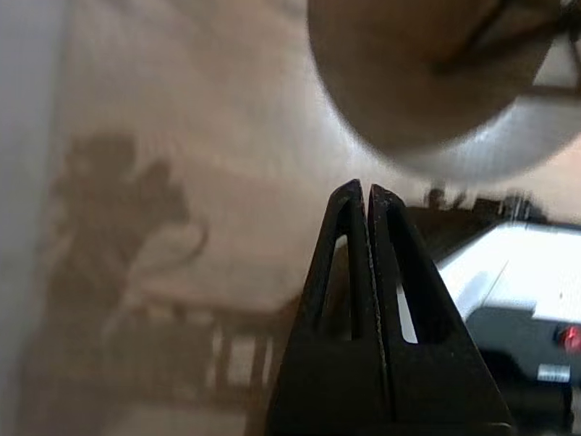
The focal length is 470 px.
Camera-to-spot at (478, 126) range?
80.0 centimetres.

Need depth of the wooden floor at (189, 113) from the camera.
78.6 centimetres.

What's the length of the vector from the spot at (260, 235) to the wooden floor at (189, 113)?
23.5 centimetres.

